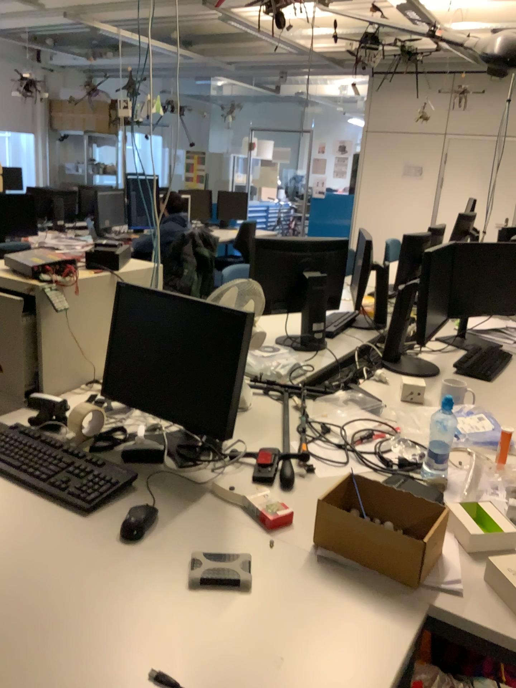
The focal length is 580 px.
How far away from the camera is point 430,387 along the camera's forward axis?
7.38 ft

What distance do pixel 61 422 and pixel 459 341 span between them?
1.92 m

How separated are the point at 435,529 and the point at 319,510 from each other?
0.24 m

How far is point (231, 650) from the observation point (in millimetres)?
954

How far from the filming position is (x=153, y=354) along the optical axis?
1585 millimetres

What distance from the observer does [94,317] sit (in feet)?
6.66

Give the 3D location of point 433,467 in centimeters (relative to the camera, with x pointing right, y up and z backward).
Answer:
(48, -36, -159)

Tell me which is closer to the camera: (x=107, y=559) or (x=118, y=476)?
(x=107, y=559)

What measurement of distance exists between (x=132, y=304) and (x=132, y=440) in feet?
1.27

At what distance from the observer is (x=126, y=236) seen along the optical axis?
7.25 feet

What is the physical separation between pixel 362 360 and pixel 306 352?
0.27m

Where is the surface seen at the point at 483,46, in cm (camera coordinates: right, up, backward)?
(94, 120, -238)

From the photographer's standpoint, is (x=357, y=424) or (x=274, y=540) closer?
(x=274, y=540)

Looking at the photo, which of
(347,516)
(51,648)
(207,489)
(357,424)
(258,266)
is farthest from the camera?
(258,266)

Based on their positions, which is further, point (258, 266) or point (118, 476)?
point (258, 266)

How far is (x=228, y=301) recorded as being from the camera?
176 cm

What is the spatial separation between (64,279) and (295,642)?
1.33 meters

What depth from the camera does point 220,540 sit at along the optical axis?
1.23 metres

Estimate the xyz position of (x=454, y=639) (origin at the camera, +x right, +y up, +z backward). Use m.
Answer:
(0.41, -0.63, -1.19)

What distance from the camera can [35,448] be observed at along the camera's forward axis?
58.7 inches

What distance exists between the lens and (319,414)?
1.91 meters

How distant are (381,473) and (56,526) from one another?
32.7 inches

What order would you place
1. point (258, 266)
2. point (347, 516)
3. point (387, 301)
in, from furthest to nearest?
point (387, 301), point (258, 266), point (347, 516)
